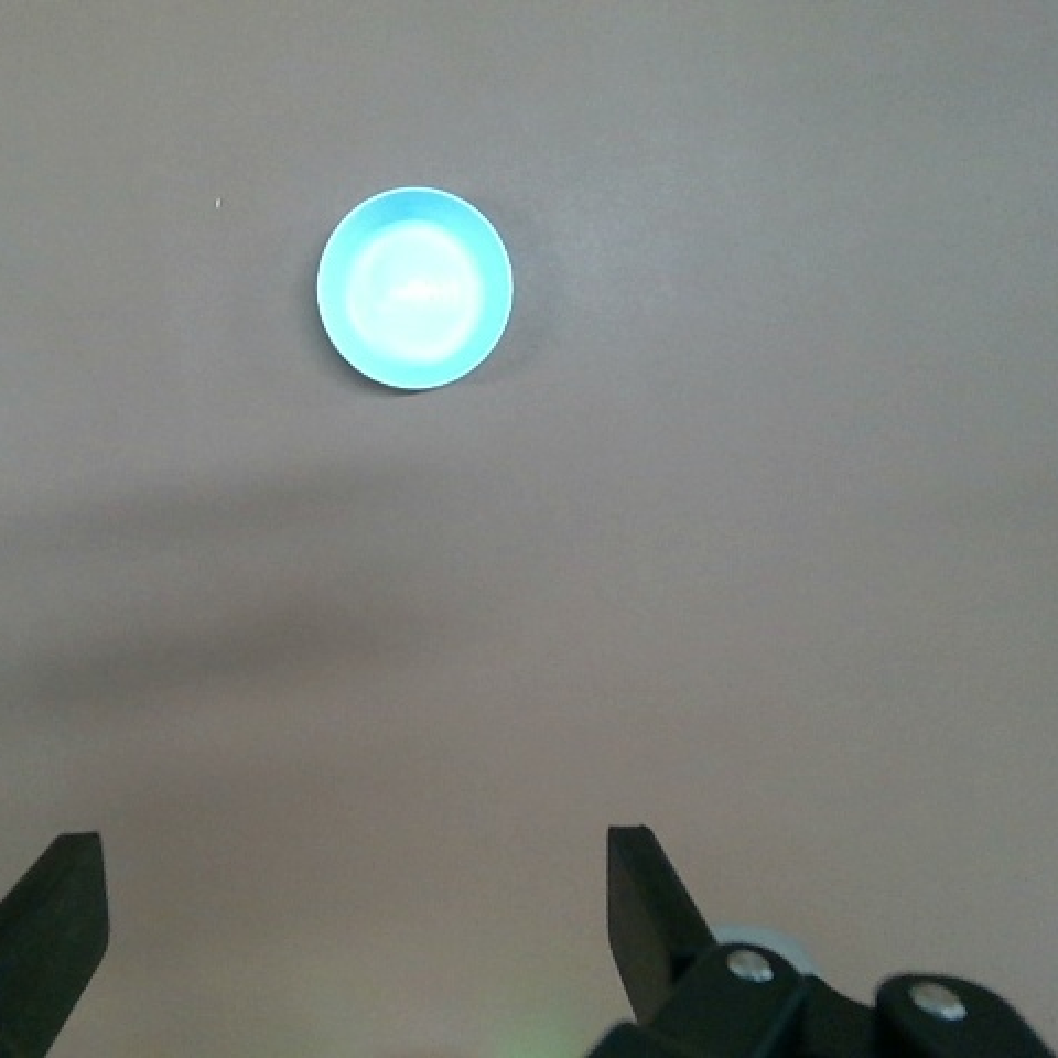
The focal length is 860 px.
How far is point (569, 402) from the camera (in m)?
0.575
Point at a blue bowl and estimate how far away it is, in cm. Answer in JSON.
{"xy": [415, 265], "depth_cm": 54.9}
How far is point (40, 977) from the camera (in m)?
0.124
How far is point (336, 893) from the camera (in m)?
0.640
